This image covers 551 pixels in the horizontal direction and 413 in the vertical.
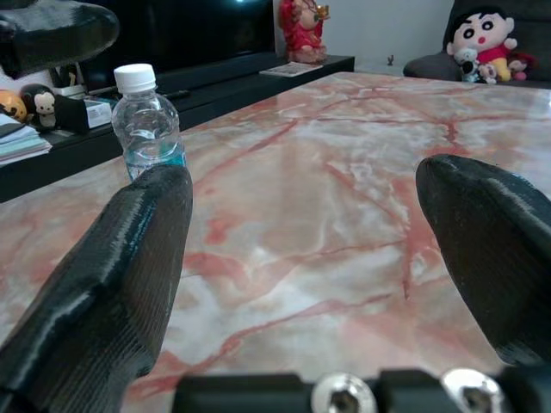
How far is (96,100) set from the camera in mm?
1071

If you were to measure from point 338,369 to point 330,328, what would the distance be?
0.088 ft

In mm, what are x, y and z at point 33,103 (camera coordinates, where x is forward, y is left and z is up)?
(1128, 770, 321)

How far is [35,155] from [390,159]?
0.90 m

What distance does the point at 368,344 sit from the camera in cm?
20.0

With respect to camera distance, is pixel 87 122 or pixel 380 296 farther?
pixel 87 122

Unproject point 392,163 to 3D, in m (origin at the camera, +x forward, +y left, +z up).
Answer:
(0.397, -0.134, 0.046)

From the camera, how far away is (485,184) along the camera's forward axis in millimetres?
72

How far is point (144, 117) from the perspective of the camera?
0.27m

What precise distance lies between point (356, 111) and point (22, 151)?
822mm

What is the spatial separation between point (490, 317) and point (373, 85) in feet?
2.38

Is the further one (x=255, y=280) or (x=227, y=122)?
(x=227, y=122)

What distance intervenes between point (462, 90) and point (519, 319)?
2.324ft

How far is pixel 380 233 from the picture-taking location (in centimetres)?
28.7

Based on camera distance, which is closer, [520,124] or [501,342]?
[501,342]

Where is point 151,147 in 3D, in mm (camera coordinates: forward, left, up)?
(273, 95, 43)

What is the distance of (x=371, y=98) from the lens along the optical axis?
2.077 feet

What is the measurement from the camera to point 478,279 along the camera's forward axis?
0.07 meters

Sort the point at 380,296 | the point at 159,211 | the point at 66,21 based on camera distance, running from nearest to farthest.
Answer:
1. the point at 159,211
2. the point at 66,21
3. the point at 380,296

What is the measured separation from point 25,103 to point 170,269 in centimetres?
135.9

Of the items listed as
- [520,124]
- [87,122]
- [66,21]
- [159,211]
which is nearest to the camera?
[159,211]

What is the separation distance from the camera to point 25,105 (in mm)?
1137

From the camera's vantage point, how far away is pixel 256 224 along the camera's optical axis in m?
0.31
